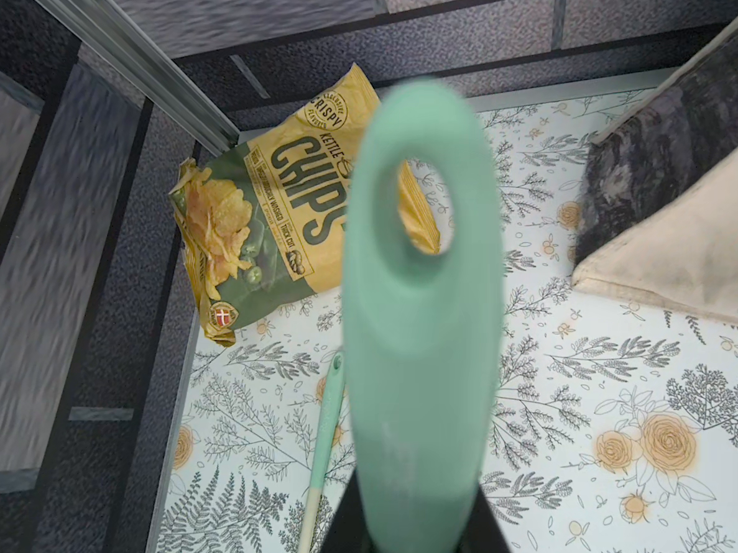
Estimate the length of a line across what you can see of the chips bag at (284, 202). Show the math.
Real size ~ 17.0 cm
Edges: (249, 140), (332, 288)
Apparent size = sqrt((332 - 249)**2 + (288 - 140)**2) = 170 px
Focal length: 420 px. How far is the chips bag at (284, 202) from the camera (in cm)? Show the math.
Depth = focal length * real size / apparent size = 420 * 17.0 / 170 = 42.0 cm
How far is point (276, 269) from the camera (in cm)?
39.5
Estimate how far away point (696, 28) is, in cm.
43.0
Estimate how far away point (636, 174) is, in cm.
37.1
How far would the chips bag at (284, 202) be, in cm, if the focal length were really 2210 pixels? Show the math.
Depth = focal length * real size / apparent size = 2210 * 17.0 / 170 = 221.0 cm
